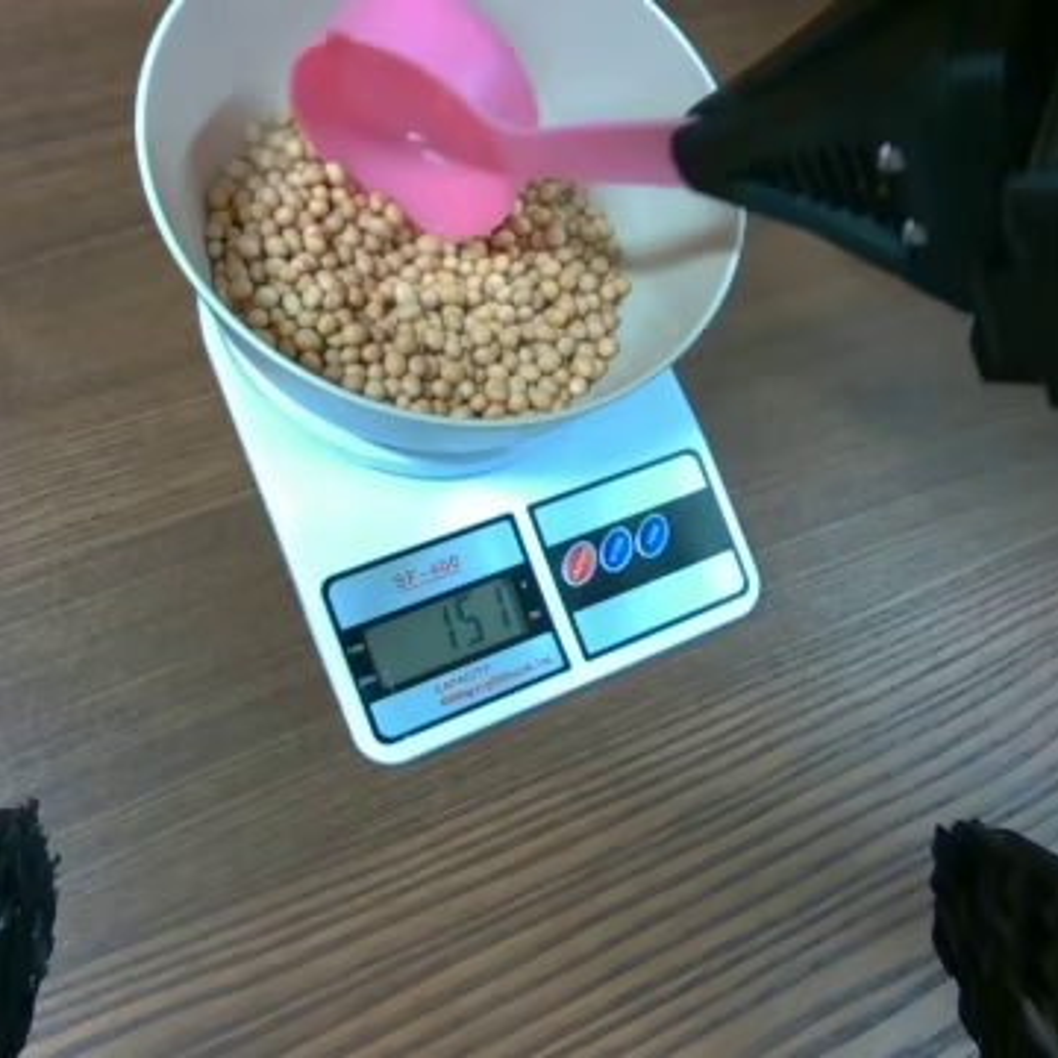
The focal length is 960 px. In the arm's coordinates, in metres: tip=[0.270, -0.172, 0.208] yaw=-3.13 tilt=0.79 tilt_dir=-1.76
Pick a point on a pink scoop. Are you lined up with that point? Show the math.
Pink scoop: pixel (412, 92)
Where the gripper would land if lowered vertically: (377, 844)
Error right in the picture ≈ -0.007 m, ignoring height (the point only appears right of the landing spot because of the viewpoint)
Error up in the picture ≈ 0.192 m
Picture right, in the arm's axes = (cos(yaw), sin(yaw)) = (cos(-3.13), sin(-3.13)) = (-1.000, -0.012)
Picture up, in the arm's axes = (-sin(yaw), cos(yaw)) = (0.012, -1.000)
Move = error right × picture right + error up × picture up = -0.007 × (-1.000, -0.012) + 0.192 × (0.012, -1.000) = (0.009, -0.192) m
New position = tip + move = (0.270, -0.172) + (0.009, -0.192) = (0.279, -0.364) m
Length of the move = √(0.009² + (-0.192)²) = 0.192 m
Lined up (within 0.02 m)? 0.192 ≥ 0.02, so no
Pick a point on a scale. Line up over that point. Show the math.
Scale: pixel (509, 571)
Where the gripper would land if lowered vertically: (377, 844)
Error right in the picture ≈ 0.038 m
Error up in the picture ≈ 0.087 m
Picture right, in the arm's axes = (cos(yaw), sin(yaw)) = (cos(-3.13), sin(-3.13)) = (-1.000, -0.012)
Picture up, in the arm's axes = (-sin(yaw), cos(yaw)) = (0.012, -1.000)
Move = error right × picture right + error up × picture up = 0.038 × (-1.000, -0.012) + 0.087 × (0.012, -1.000) = (-0.037, -0.087) m
New position = tip + move = (0.270, -0.172) + (-0.037, -0.087) = (0.233, -0.259) m
Length of the move = √((-0.037)² + (-0.087)²) = 0.095 m
Lined up already (within 0.02 m)? 0.095 ≥ 0.02, so no
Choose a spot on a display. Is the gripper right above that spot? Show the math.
Display: pixel (465, 621)
Where the gripper would land if lowered vertically: (377, 844)
Error right in the picture ≈ 0.024 m
Error up in the picture ≈ 0.070 m
Picture right, in the arm's axes = (cos(yaw), sin(yaw)) = (cos(-3.13), sin(-3.13)) = (-1.000, -0.012)
Picture up, in the arm's axes = (-sin(yaw), cos(yaw)) = (0.012, -1.000)
Move = error right × picture right + error up × picture up = 0.024 × (-1.000, -0.012) + 0.070 × (0.012, -1.000) = (-0.023, -0.070) m
New position = tip + move = (0.270, -0.172) + (-0.023, -0.070) = (0.247, -0.242) m
Length of the move = √((-0.023)² + (-0.070)²) = 0.074 m
Lined up (within 0.02 m)? 0.074 ≥ 0.02, so no
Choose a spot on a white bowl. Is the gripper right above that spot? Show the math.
White bowl: pixel (224, 45)
Where the gripper would land if lowered vertically: (377, 844)
Error right in the picture ≈ -0.060 m
Error up in the picture ≈ 0.216 m
Picture right, in the arm's axes = (cos(yaw), sin(yaw)) = (cos(-3.13), sin(-3.13)) = (-1.000, -0.012)
Picture up, in the arm's axes = (-sin(yaw), cos(yaw)) = (0.012, -1.000)
Move = error right × picture right + error up × picture up = -0.060 × (-1.000, -0.012) + 0.216 × (0.012, -1.000) = (0.063, -0.215) m
New position = tip + move = (0.270, -0.172) + (0.063, -0.215) = (0.333, -0.387) m
Length of the move = √(0.063² + (-0.215)²) = 0.224 m
Lined up (within 0.02 m)? 0.224 ≥ 0.02, so no
